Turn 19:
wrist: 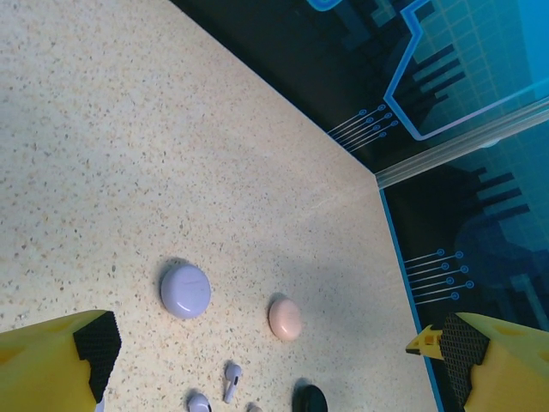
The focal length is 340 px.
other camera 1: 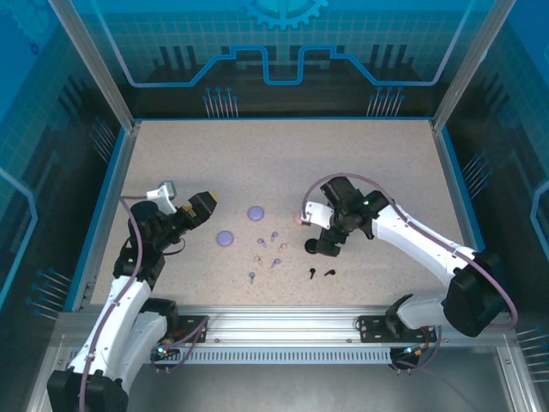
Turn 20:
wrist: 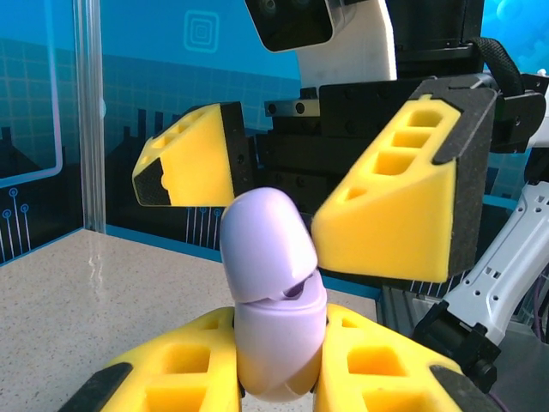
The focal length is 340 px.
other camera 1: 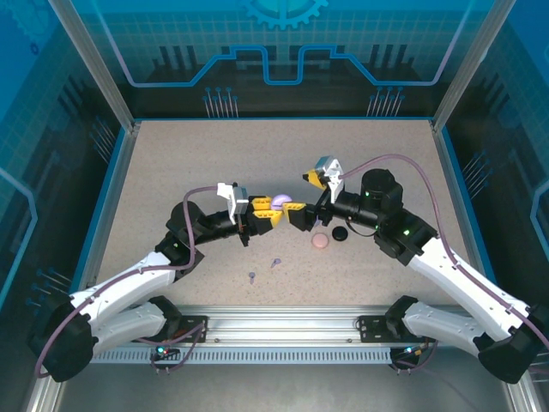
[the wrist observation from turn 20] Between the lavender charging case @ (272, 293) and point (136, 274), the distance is 665 millimeters.
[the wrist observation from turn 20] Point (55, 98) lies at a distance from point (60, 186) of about 192 millimeters.
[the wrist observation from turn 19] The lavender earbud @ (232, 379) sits 313 millimeters from the camera.
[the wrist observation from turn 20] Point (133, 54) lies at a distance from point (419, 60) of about 705 millimeters.
